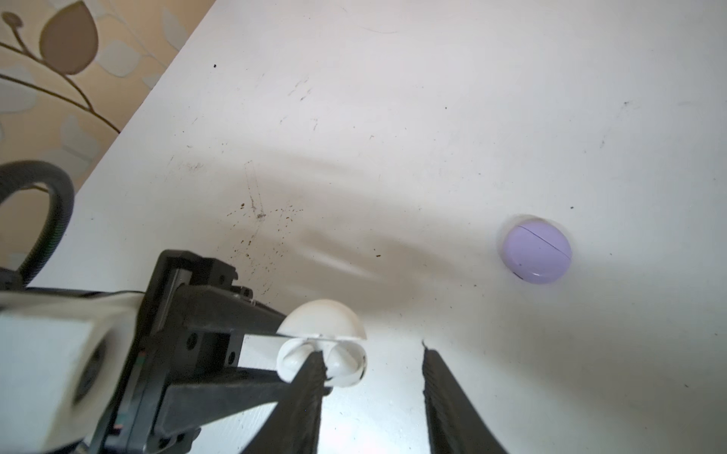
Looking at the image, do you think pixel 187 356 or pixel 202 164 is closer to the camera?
pixel 187 356

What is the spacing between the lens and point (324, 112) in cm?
34.0

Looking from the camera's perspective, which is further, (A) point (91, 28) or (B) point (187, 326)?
(A) point (91, 28)

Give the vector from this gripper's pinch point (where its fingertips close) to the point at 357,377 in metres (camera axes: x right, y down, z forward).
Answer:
(-0.007, 0.028, 0.043)

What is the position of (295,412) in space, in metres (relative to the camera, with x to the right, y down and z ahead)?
(-0.019, 0.047, 0.067)

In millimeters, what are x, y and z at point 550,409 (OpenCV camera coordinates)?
(133, 128, 186)

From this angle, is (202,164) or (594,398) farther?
(202,164)

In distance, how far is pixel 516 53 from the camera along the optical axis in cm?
30.5

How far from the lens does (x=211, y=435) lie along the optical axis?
0.762 feet

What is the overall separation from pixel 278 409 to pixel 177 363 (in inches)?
3.85

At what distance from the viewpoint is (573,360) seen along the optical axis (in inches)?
7.59

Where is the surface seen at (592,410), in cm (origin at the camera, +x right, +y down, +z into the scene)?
(15.9, 12.5, 18.1)

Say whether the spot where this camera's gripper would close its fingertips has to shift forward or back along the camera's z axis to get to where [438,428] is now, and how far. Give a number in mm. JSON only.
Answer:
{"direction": "back", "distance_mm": 18}

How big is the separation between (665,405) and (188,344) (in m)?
0.308

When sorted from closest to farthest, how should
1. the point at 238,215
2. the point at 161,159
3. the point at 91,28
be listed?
the point at 238,215, the point at 161,159, the point at 91,28

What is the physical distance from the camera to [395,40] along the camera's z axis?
359 mm

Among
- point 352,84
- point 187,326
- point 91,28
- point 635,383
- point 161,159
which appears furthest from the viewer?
point 91,28

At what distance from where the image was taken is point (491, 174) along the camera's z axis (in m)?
0.259

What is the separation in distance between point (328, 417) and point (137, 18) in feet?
2.219

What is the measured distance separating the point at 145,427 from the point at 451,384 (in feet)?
0.450

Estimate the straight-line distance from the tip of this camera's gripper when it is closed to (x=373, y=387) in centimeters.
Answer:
14.5

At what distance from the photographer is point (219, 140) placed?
369mm

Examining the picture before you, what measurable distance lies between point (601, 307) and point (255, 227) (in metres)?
0.338

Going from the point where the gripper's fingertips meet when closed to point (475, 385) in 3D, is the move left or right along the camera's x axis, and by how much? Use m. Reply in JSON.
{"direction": "right", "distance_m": 0.084}

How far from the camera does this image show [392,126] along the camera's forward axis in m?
0.307

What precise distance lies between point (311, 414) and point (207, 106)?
1.519 ft

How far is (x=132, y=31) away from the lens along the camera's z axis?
458mm
